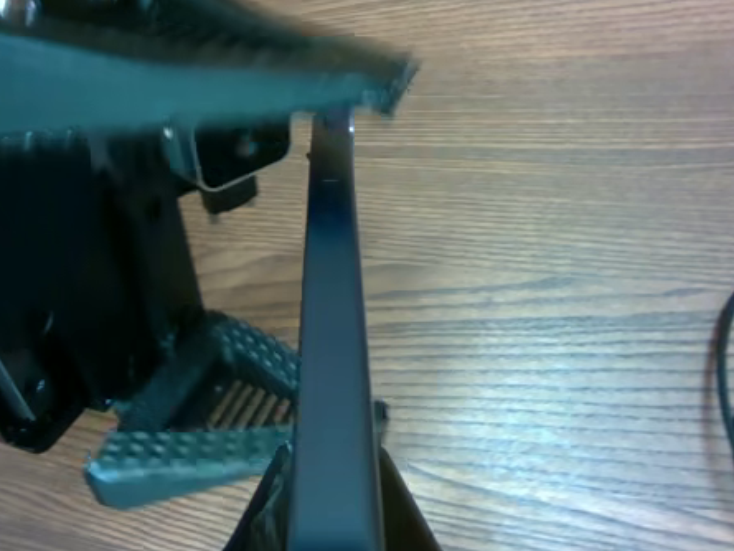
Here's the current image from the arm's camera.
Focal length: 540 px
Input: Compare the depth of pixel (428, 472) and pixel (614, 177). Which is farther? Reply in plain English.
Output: The farther one is pixel (614, 177).
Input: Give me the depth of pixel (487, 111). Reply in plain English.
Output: Its depth is about 39 cm.
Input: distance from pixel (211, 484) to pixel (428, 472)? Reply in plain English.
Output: Somewhere around 18 cm.
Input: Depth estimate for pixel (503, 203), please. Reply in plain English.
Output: The depth is 35 cm.
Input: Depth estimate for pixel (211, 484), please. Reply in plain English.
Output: Somewhere near 14 cm.
